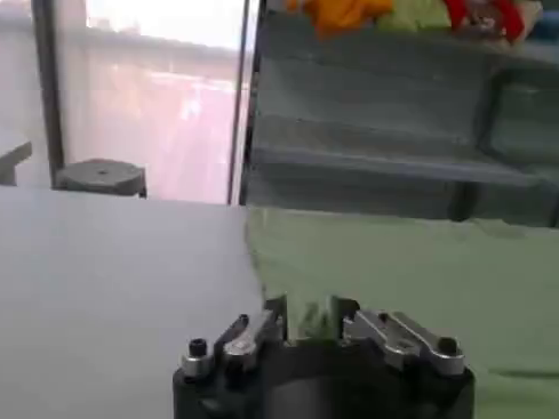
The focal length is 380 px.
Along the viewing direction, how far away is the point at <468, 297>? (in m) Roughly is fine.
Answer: 0.4
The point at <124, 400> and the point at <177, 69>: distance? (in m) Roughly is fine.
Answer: 1.4
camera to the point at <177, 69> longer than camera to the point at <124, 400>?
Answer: yes
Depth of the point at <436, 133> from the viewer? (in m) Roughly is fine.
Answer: 1.4
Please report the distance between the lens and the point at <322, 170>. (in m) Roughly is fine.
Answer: 1.4
